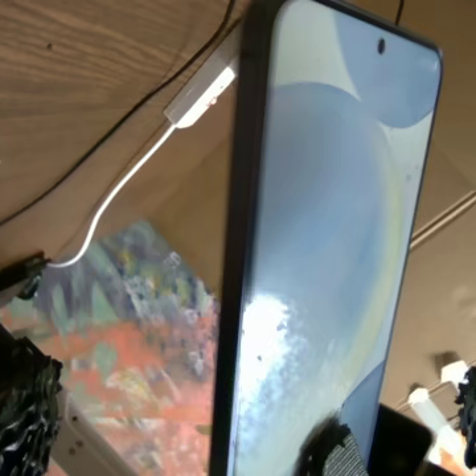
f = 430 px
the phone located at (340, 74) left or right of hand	right
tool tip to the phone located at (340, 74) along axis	2.2 cm
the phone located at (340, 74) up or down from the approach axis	up
